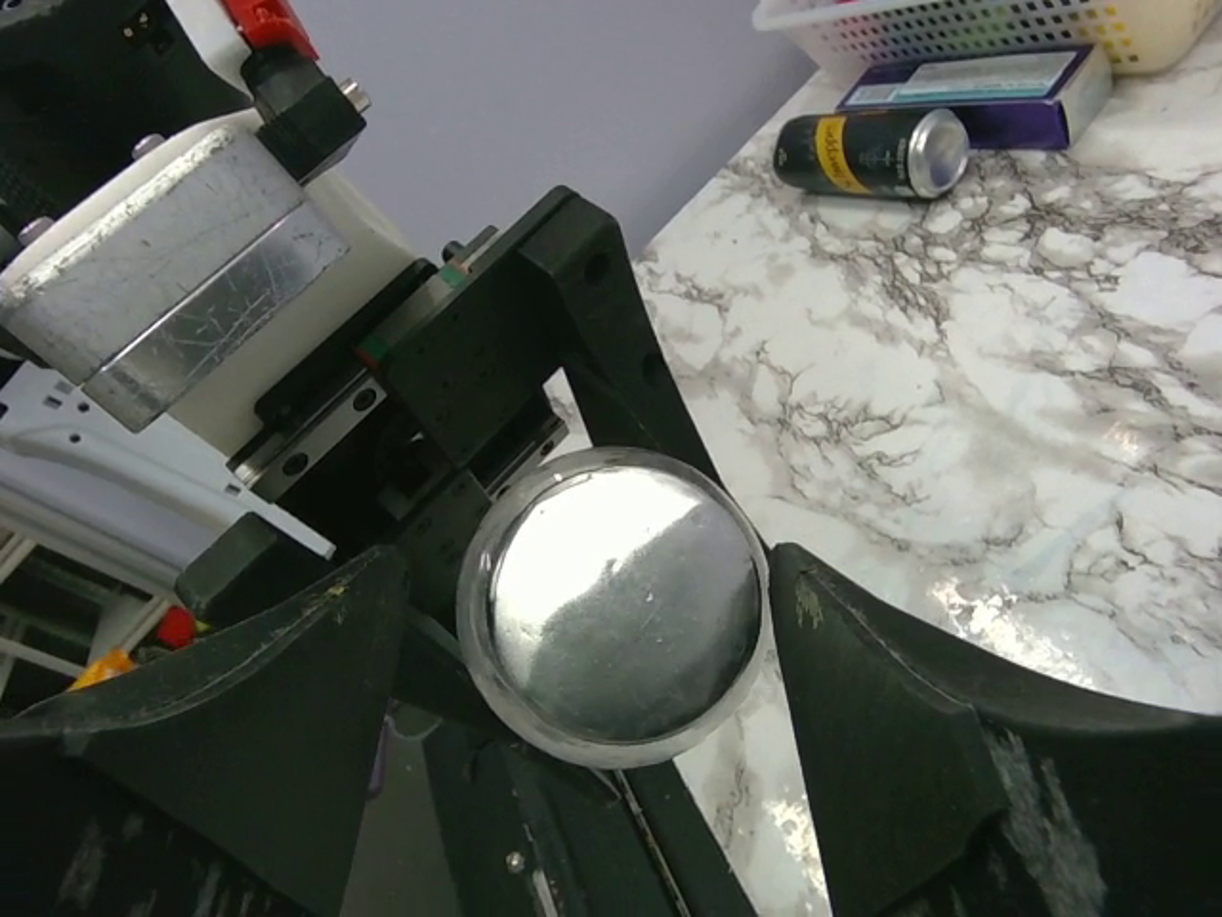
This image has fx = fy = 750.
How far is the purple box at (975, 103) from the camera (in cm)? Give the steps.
True size ≈ 5.9 cm
Edge pixels: (972, 60), (980, 148)
Size in pixels = √((980 − 972)² + (148 − 60)²) = 88 px
Distance from the camera = focal length × true size / size in pixels = 750 × 5.9 / 88 = 50.3 cm
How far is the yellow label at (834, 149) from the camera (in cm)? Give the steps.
True size ≈ 5.9 cm
Edge pixels: (825, 117), (848, 192)
Size in pixels = √((848 − 825)² + (192 − 117)²) = 78 px
Distance from the camera = focal length × true size / size in pixels = 750 × 5.9 / 78 = 56.7 cm
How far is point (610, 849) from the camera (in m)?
0.406
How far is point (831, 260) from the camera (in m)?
0.559
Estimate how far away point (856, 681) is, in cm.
9.5
